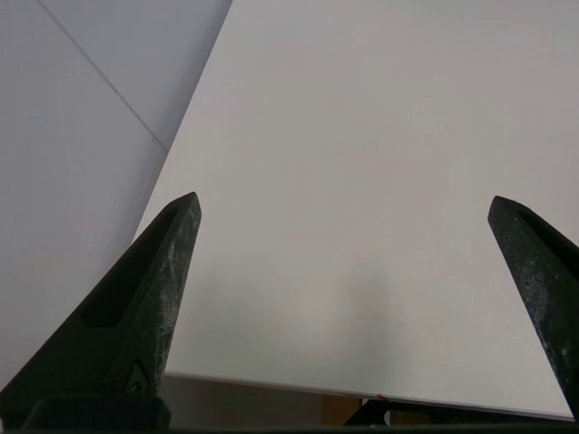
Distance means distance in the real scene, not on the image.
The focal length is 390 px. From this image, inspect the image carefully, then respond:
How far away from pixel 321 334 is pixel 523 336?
11.1cm

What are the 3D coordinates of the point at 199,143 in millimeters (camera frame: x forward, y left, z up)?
(358, 81, 66)

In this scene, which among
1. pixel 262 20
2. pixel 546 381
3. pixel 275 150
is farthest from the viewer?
pixel 262 20

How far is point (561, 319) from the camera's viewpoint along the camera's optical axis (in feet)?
0.272

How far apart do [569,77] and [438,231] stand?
0.164 meters

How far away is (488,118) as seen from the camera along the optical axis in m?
0.276

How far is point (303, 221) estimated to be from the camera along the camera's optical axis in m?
0.278

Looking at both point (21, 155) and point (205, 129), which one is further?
point (205, 129)

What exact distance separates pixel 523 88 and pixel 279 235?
0.705ft

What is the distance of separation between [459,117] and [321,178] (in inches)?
4.51

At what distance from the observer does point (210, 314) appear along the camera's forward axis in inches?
10.28

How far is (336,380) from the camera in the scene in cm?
21.4

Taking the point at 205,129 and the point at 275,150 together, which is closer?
the point at 275,150

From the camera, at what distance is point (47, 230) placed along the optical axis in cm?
27.0

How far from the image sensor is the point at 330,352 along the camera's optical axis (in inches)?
8.78

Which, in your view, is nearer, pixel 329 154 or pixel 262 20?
pixel 329 154

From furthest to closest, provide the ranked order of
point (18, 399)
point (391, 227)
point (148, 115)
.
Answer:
point (148, 115), point (391, 227), point (18, 399)

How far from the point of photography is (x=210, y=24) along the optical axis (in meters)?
0.446

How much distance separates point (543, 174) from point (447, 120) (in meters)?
0.079

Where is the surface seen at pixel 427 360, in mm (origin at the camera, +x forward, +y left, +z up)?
(204, -75, -77)

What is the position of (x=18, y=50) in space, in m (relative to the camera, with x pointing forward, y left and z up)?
(0.254, 0.168, 0.104)

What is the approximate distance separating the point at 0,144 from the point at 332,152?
0.707 ft

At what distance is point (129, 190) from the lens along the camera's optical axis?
33.7cm
